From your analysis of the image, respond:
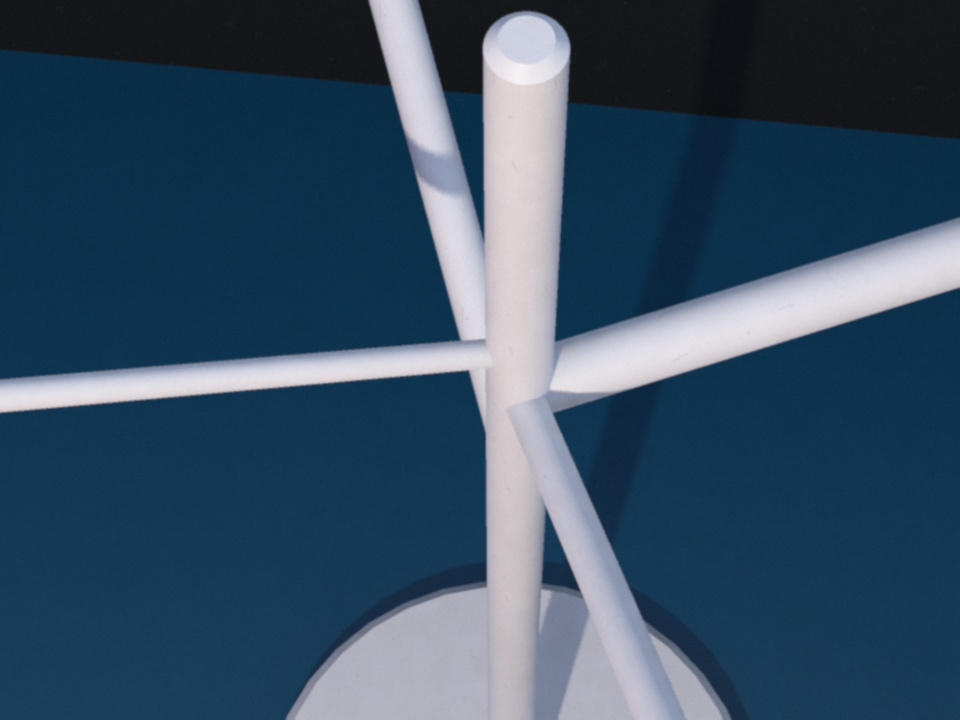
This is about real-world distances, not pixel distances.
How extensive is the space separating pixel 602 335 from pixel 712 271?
370mm

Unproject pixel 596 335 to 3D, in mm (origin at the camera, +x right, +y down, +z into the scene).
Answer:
(21, -4, 421)

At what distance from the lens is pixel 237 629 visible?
0.731 metres

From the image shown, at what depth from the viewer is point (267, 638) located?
28.75 inches

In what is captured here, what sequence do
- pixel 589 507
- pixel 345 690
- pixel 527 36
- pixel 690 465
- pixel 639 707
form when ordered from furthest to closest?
1. pixel 690 465
2. pixel 345 690
3. pixel 589 507
4. pixel 639 707
5. pixel 527 36

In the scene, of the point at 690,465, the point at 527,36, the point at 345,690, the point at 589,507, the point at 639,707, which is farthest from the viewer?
the point at 690,465

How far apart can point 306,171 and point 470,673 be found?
0.193 meters

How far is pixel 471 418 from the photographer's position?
2.501ft

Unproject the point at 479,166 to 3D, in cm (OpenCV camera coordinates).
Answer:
(0.0, -6.7, 80.3)

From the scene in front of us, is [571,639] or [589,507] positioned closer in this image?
[589,507]

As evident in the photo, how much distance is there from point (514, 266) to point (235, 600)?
387mm

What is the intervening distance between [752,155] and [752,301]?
393mm

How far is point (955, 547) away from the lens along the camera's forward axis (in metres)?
0.742

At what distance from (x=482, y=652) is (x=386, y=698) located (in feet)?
0.107

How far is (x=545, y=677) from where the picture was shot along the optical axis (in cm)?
71.0

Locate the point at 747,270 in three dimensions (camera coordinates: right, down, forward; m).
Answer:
(0.090, -0.030, 0.785)

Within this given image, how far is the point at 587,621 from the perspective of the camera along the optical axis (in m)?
0.717

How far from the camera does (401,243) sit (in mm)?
790

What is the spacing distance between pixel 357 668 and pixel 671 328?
31.7 centimetres

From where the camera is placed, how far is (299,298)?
782 mm

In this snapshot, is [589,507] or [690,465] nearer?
[589,507]

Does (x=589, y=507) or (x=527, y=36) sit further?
(x=589, y=507)

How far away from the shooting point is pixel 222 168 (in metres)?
0.804
